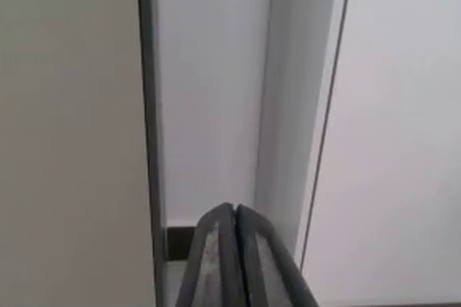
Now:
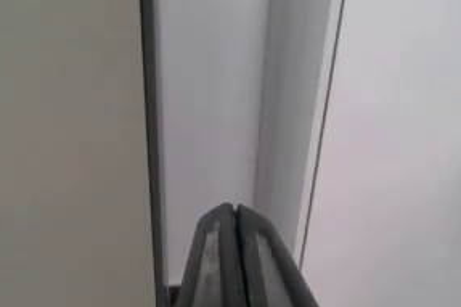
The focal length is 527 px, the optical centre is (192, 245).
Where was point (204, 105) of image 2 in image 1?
[205, 12]
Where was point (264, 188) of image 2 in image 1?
[272, 107]
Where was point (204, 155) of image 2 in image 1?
[205, 73]
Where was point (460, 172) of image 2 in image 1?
out of view
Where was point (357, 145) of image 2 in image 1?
[386, 22]
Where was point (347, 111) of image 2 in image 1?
out of view
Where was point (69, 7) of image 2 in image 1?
out of view
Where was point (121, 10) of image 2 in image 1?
out of view
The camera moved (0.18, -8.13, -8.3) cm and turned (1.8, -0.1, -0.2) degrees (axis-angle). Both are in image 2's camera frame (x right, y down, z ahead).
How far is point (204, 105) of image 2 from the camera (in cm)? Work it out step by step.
In image 1: (205, 12)
Lens distortion: small
Without the rotation = (205, 12) rotated by (-1.8, 0.1, 0.2) degrees = (207, 32)
Parallax in y = 32 - 105 = -73 px
Pixels from centre = 32 - 245 = -213 px
Depth = (focal length * move down - pixels from centre * move ahead) / parallax = (527 * (-8.13) - (-213) * (-8.3)) / (-73) = (-4284.51 - 1767.9) / (-73) = -6052.41 / (-73) = 82.9 cm
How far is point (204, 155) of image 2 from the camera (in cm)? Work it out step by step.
In image 1: (205, 73)
Lens distortion: small
Without the rotation = (205, 73) rotated by (-1.8, 0.1, 0.2) degrees = (206, 91)
Parallax in y = 91 - 155 = -64 px
Pixels from centre = 91 - 245 = -154 px
Depth = (focal length * move down - pixels from centre * move ahead) / parallax = (527 * (-8.13) - (-154) * (-8.3)) / (-64) = (-4284.51 - 1278.2) / (-64) = -5562.71 / (-64) = 86.9 cm
